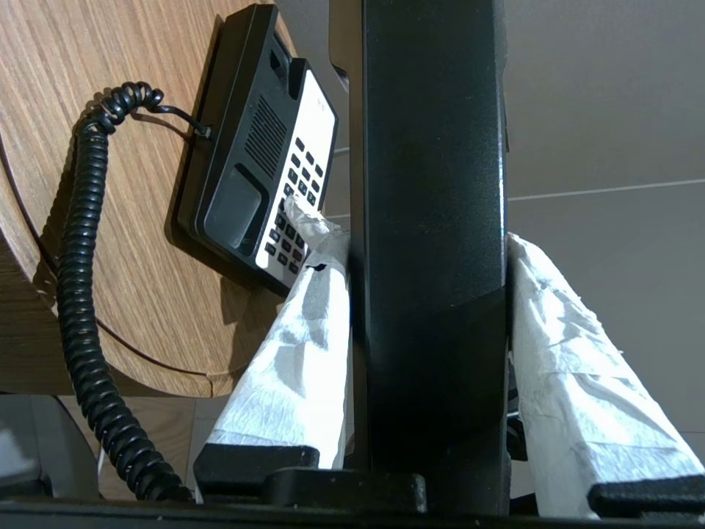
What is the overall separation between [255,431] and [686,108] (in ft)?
3.155

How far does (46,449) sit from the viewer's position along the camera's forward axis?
61.8 centimetres

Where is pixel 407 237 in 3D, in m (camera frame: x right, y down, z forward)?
(0.011, -0.005, 0.095)

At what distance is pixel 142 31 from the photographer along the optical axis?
33.5 cm

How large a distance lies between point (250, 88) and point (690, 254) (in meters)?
0.925

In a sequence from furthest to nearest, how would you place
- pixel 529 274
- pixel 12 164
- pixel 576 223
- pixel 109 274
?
pixel 576 223 → pixel 109 274 → pixel 12 164 → pixel 529 274

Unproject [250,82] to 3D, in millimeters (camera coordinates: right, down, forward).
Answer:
(-78, -140, 374)

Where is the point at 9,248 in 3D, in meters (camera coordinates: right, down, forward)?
(-0.164, -0.008, 0.239)

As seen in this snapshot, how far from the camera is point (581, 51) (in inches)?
27.09

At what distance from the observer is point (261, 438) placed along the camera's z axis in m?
0.062

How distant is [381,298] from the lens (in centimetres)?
9.4

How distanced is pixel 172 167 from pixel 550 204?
891 mm

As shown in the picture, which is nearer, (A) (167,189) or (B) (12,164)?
(B) (12,164)

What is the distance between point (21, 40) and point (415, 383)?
281 mm

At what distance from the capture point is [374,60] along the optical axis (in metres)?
0.096

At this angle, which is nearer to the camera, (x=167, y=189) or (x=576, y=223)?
(x=167, y=189)

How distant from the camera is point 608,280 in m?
0.942

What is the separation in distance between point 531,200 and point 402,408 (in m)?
1.053

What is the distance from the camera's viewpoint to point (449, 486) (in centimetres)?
9.4

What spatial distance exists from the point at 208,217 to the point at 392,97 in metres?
0.275

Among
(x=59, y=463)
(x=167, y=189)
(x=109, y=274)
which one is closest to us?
(x=109, y=274)

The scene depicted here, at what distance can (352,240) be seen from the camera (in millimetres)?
97

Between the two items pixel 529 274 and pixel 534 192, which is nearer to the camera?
pixel 529 274
